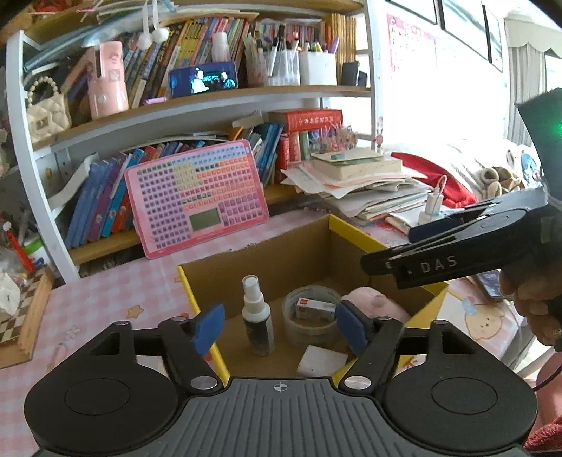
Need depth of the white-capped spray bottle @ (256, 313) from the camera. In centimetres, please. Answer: 28.5
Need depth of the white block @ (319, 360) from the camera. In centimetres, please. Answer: 28.0
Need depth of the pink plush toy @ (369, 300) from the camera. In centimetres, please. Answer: 25.4
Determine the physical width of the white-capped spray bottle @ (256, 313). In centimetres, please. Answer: 3.1
